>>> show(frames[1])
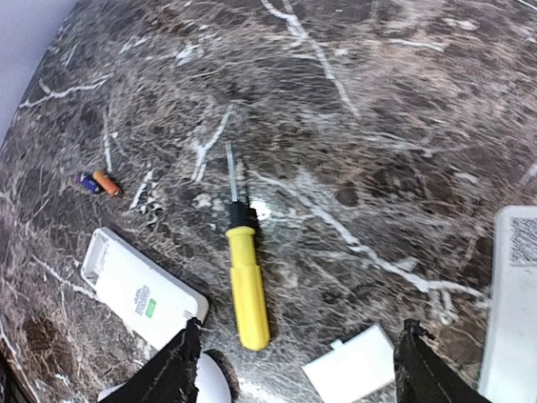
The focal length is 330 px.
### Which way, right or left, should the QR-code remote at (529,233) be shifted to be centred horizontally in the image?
left

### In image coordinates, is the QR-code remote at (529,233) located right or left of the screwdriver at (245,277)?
right

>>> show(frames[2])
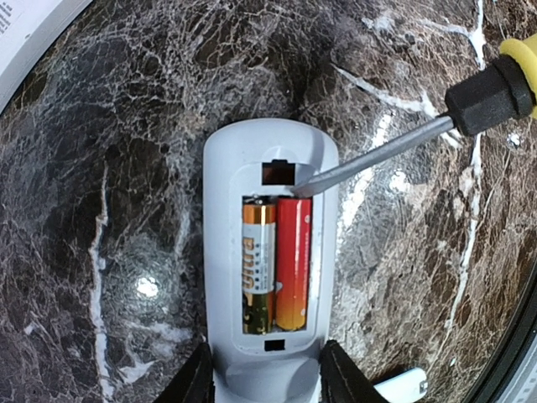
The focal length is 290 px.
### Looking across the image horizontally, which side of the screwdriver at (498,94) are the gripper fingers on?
left

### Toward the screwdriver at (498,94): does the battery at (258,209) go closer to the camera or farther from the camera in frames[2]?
closer

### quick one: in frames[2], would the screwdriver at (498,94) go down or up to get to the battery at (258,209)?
down

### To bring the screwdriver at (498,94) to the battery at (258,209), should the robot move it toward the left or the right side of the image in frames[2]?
left

